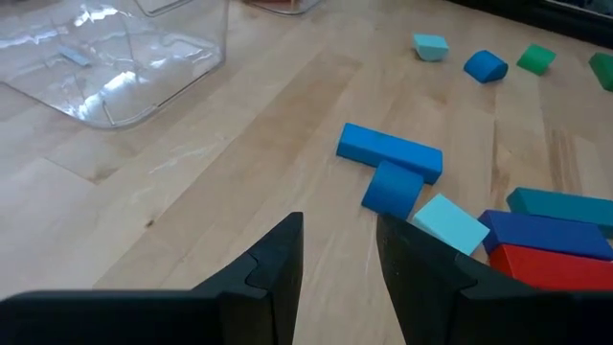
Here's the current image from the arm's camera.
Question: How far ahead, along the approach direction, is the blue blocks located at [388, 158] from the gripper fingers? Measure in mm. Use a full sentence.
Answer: Measured along the approach axis, the fingertips are short of the blue blocks located at [388, 158] by 114 millimeters.

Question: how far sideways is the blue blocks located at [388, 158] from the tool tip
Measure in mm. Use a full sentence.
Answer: To be in line with the blue blocks located at [388, 158], the fingertips should slide 46 millimeters to the right.

